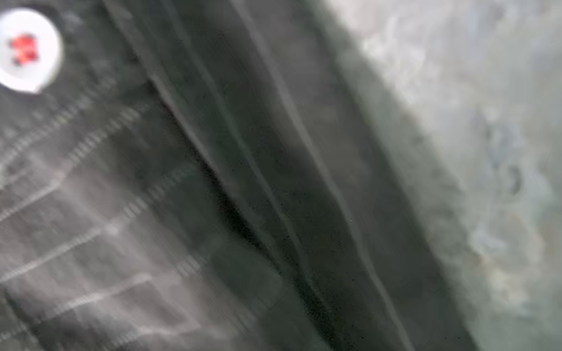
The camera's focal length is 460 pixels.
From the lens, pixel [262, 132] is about 8.8 centimeters away.
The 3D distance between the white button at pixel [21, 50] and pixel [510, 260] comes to 9.2 centimeters.
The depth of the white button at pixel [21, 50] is 7.4 centimeters.
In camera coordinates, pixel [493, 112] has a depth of 8.0 centimeters.
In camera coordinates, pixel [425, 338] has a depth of 9.1 centimeters.
